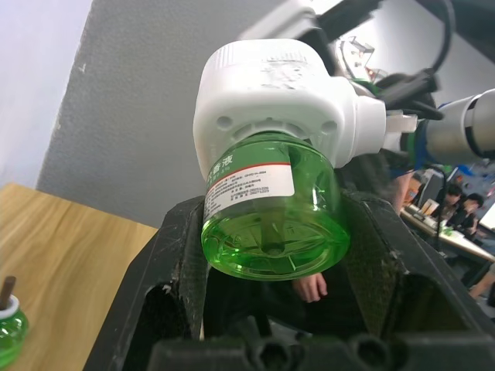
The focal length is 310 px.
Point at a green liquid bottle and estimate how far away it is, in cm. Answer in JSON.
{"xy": [284, 246], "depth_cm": 8.7}
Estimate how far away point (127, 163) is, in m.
0.692
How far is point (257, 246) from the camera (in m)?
0.087
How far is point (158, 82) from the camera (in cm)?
62.7
